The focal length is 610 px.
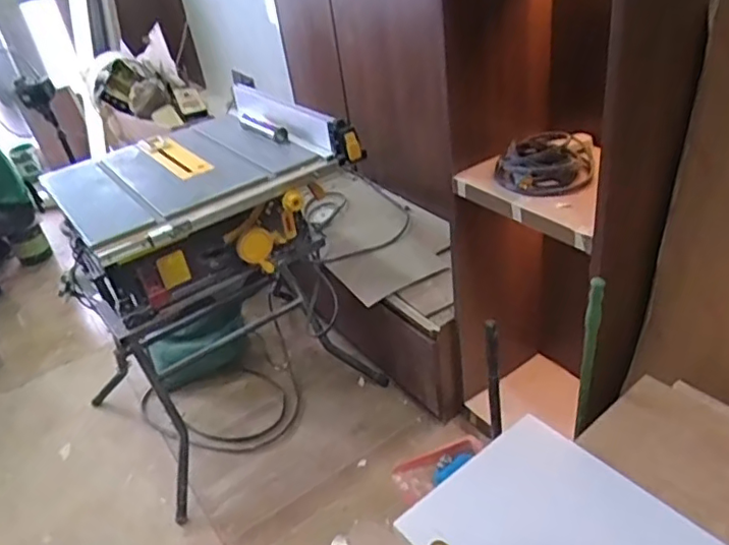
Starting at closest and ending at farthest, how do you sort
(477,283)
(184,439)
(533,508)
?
(533,508)
(477,283)
(184,439)

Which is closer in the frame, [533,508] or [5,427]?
[533,508]

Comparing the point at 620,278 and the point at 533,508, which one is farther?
the point at 620,278

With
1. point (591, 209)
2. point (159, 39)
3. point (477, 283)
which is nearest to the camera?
point (591, 209)

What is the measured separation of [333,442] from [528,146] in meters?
1.058

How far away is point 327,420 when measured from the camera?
197.6cm

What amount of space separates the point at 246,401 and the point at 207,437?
0.171 meters

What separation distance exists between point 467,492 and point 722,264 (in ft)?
2.179

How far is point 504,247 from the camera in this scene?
1.506 meters

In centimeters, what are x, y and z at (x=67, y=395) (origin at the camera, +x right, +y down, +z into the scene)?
(-110.0, 45.5, 226.6)

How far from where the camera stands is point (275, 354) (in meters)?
2.259

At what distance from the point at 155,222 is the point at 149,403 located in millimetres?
996

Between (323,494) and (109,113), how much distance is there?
1708mm

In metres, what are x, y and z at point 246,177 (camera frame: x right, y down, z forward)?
(-0.312, -0.253, 1.623)

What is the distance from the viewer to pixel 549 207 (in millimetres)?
1287

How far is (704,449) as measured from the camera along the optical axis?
1076 millimetres

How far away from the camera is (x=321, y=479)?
1796 mm

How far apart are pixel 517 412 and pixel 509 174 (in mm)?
818

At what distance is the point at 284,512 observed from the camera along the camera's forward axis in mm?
1738

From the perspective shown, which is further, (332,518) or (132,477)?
(132,477)

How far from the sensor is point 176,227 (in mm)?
1426

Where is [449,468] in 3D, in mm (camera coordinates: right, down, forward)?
(237, 546, 1705)

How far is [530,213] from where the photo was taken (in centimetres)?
127.7
